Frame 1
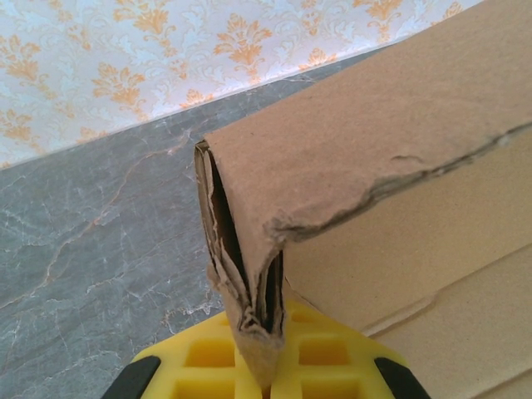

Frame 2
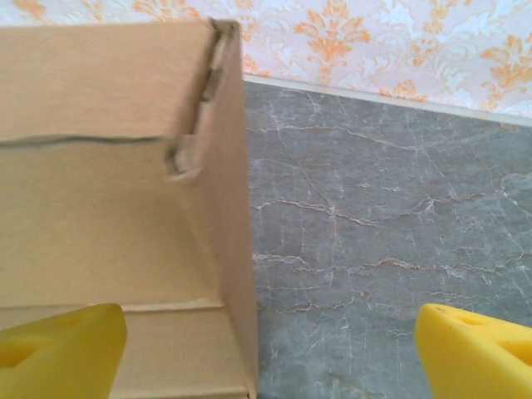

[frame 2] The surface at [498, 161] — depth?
23.9 cm.

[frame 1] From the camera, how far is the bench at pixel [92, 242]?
29.5 cm.

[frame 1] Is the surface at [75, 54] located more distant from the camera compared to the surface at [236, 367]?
Yep.

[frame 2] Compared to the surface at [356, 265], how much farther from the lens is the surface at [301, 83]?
7.8 cm.

